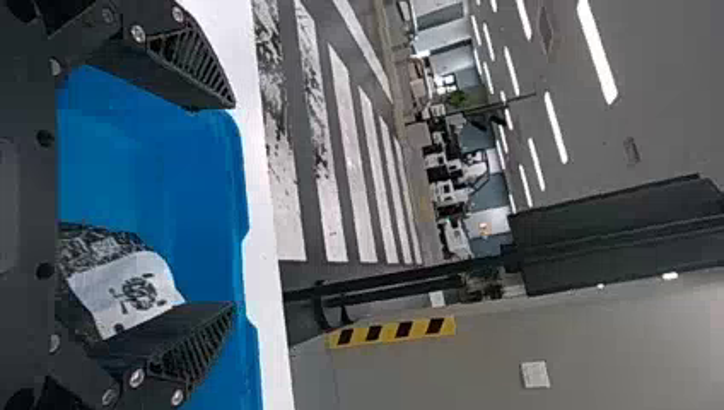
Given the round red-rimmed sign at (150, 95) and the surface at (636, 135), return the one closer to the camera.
The camera can't see the round red-rimmed sign from here.
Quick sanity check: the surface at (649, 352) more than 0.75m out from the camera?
yes
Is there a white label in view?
yes
